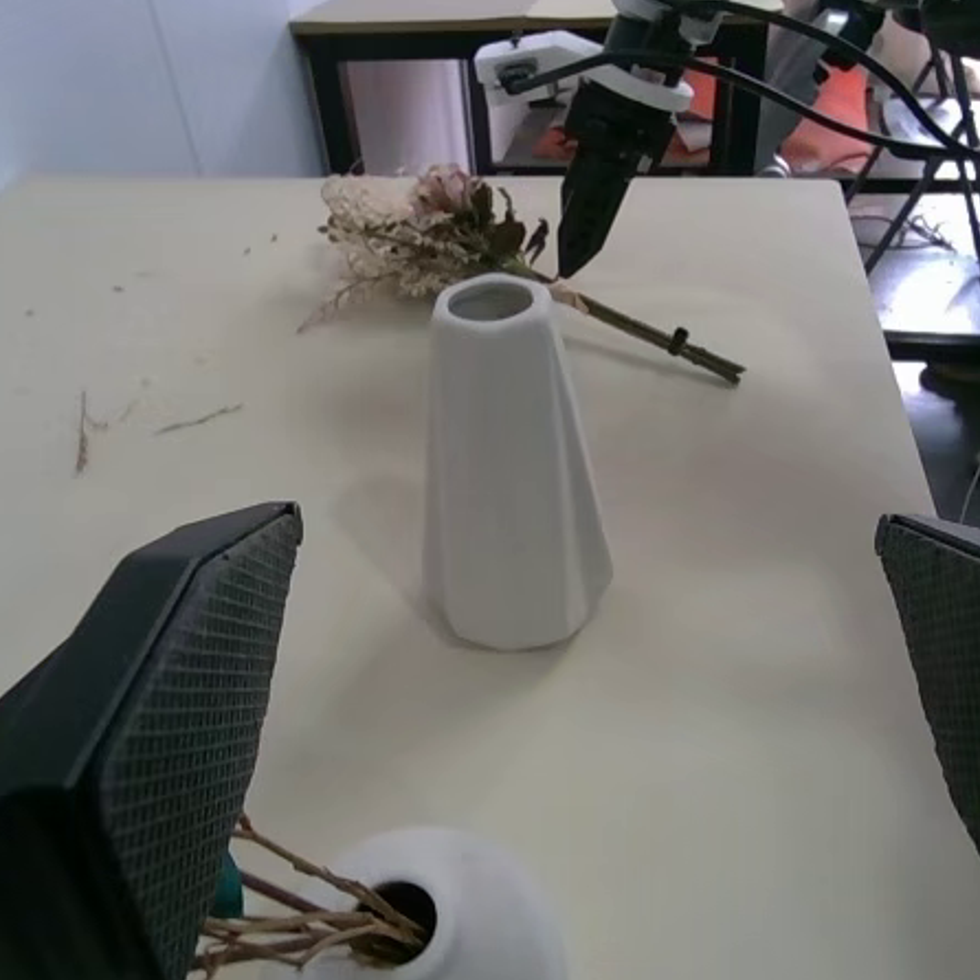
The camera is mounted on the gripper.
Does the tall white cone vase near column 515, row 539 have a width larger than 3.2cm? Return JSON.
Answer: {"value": true}
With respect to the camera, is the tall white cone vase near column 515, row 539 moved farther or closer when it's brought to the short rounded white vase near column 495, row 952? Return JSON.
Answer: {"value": "closer"}
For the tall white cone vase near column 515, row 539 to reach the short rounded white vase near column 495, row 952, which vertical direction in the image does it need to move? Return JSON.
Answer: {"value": "down"}
